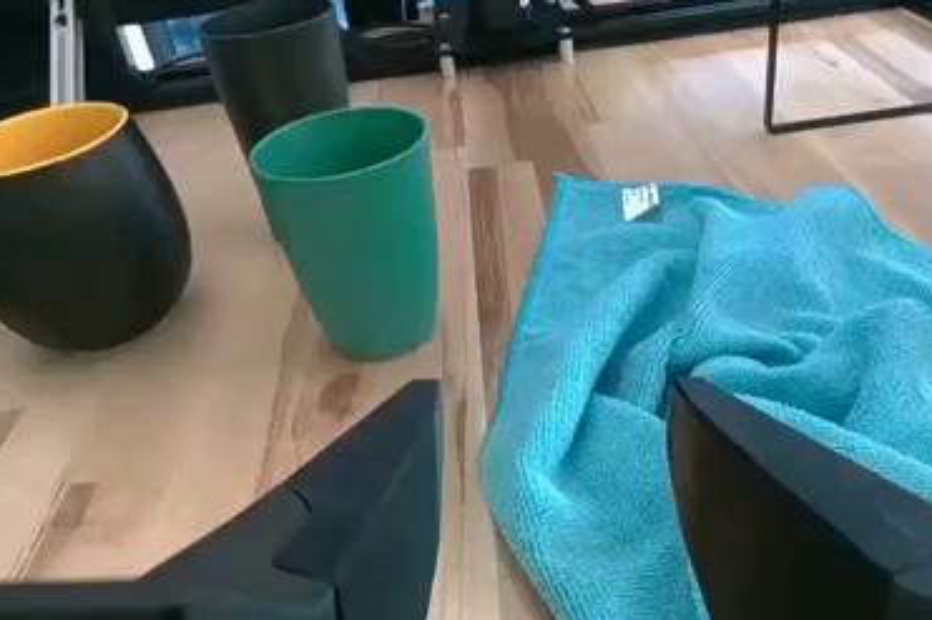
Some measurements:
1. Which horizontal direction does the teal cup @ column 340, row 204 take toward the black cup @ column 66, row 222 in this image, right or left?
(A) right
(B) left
B
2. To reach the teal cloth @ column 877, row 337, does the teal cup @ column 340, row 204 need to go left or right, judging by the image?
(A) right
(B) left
A
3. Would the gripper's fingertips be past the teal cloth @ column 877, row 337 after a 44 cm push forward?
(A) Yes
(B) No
A
